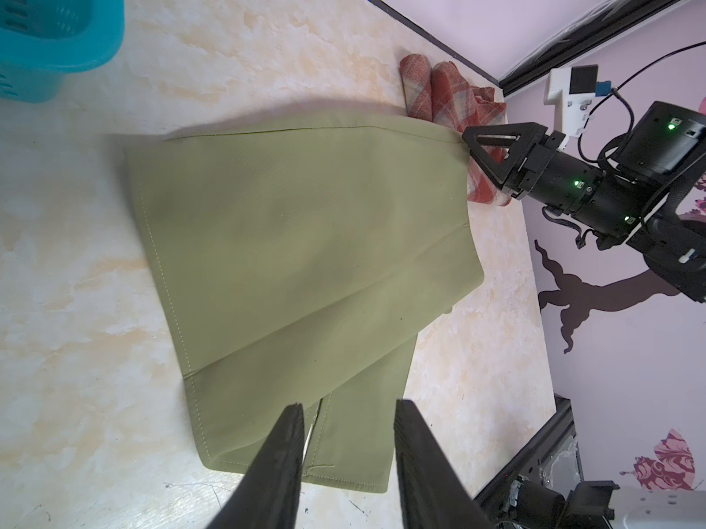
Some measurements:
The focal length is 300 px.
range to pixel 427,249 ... 38.3cm
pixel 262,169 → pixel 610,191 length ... 36.8cm
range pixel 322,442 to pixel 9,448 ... 22.4cm
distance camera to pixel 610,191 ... 32.1cm
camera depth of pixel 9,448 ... 17.5cm
